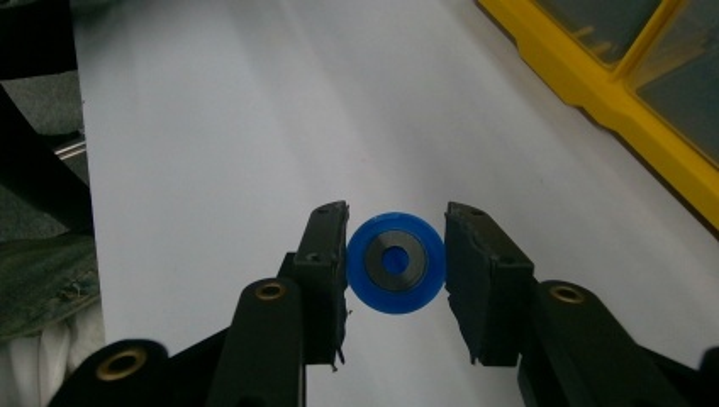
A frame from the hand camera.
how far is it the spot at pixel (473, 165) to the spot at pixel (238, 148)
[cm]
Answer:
15.0 cm
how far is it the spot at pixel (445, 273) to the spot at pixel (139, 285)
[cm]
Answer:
19.3 cm
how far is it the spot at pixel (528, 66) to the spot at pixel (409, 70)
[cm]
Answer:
7.9 cm
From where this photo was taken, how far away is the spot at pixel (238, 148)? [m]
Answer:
0.242 m
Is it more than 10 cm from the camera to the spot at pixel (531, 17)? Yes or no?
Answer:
yes
